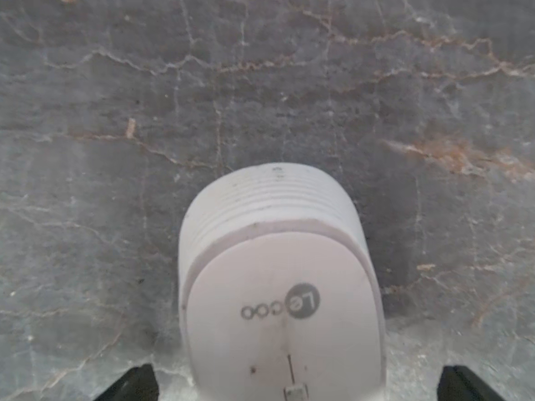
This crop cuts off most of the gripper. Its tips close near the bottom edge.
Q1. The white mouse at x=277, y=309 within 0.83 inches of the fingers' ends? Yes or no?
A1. no

